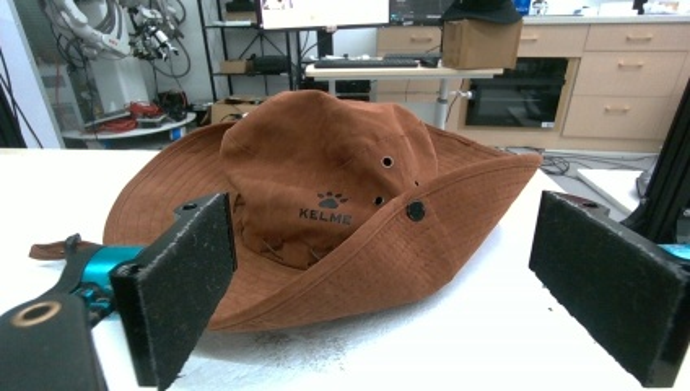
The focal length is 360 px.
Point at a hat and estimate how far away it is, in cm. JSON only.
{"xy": [371, 197], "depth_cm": 22.6}
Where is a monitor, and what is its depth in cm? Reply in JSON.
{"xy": [280, 18], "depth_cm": 166.9}
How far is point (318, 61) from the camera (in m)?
1.65
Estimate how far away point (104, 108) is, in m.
2.79
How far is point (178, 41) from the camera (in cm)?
307.2
